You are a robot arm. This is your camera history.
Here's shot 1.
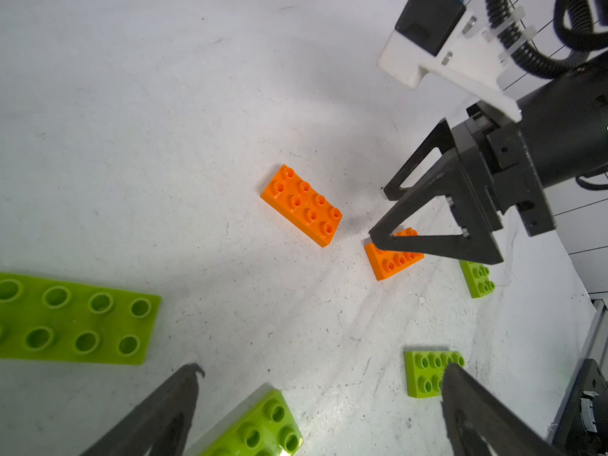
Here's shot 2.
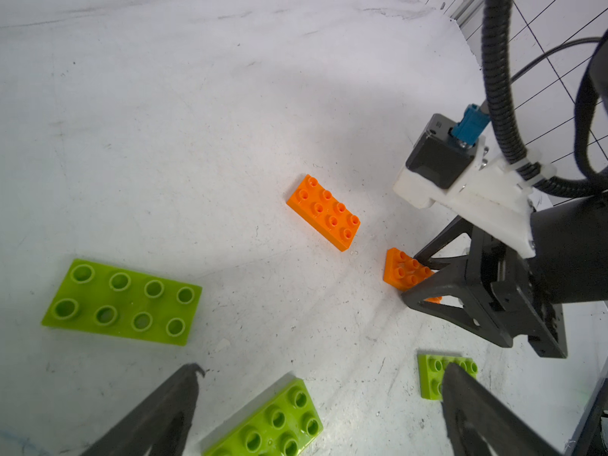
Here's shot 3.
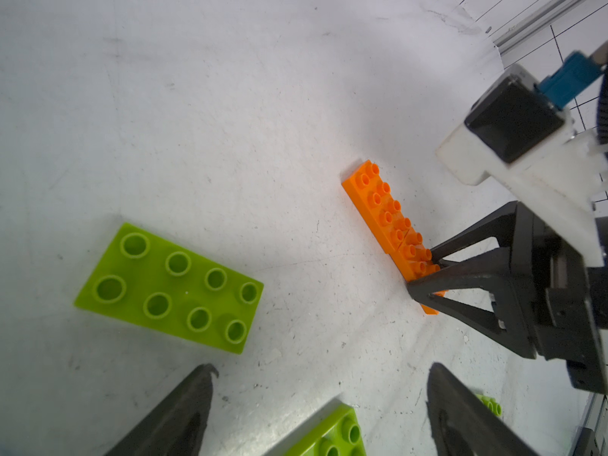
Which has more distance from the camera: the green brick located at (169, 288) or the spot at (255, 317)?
the spot at (255, 317)

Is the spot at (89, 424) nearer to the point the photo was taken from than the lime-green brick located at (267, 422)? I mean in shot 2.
yes

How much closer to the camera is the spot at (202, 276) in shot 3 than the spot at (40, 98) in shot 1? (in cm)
3.4 centimeters

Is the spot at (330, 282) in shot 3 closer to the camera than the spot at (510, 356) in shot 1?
yes

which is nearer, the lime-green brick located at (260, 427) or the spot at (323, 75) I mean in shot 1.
the lime-green brick located at (260, 427)

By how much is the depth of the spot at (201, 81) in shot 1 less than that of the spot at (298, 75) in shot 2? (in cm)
7.5 centimeters

